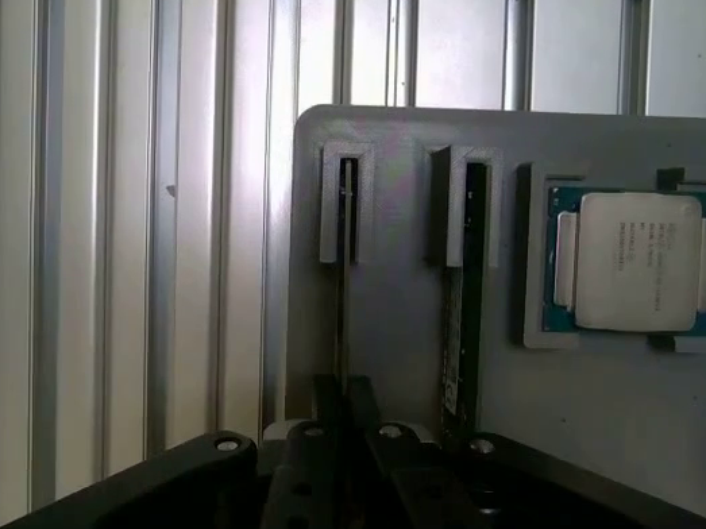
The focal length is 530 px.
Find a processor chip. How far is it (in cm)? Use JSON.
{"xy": [633, 261], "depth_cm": 15.8}
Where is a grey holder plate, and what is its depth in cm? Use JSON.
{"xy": [394, 332], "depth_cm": 17.2}
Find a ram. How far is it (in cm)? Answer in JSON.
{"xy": [346, 263], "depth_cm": 15.5}
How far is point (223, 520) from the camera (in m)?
0.097
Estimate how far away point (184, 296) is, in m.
0.185
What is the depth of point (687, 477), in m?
0.173
